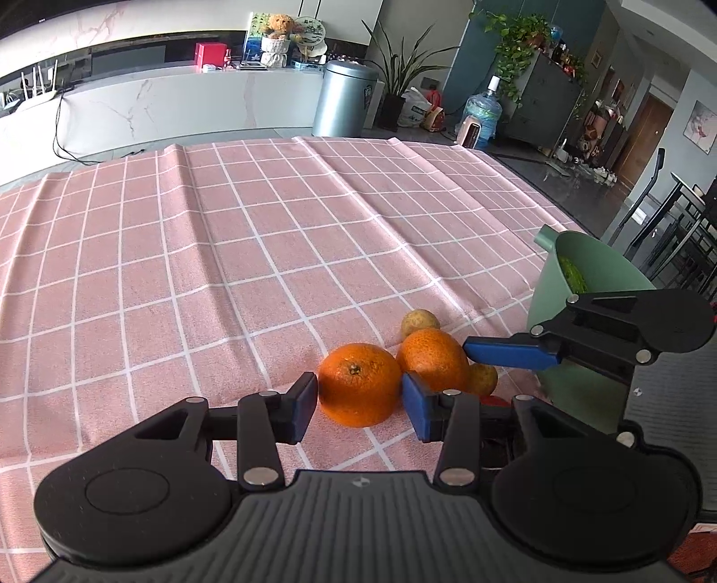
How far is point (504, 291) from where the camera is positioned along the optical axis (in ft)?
0.97

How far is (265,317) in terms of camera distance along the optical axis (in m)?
0.21

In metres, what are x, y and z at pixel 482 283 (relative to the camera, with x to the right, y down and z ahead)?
(0.113, -0.014, 0.296)

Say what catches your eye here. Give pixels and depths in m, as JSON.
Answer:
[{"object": "pink checked cloth", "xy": [224, 269], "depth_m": 0.228}]

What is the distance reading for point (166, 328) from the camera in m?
0.18

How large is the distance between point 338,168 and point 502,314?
0.25 m

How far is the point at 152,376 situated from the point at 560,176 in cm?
344.6

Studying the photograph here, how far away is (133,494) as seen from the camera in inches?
1.75

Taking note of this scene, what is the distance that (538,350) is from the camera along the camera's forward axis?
146 mm

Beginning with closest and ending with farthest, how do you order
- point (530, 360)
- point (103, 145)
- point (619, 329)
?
1. point (619, 329)
2. point (530, 360)
3. point (103, 145)

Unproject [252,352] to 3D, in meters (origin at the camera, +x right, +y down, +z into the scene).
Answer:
(-0.062, 0.031, 0.188)

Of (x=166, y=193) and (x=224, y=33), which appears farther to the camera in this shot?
(x=224, y=33)

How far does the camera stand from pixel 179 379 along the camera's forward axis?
0.16 meters

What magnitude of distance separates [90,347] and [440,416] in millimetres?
198

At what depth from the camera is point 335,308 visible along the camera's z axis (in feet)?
0.75

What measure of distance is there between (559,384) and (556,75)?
10.644ft

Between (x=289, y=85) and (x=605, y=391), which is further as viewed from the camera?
(x=289, y=85)

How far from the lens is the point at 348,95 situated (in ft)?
4.32
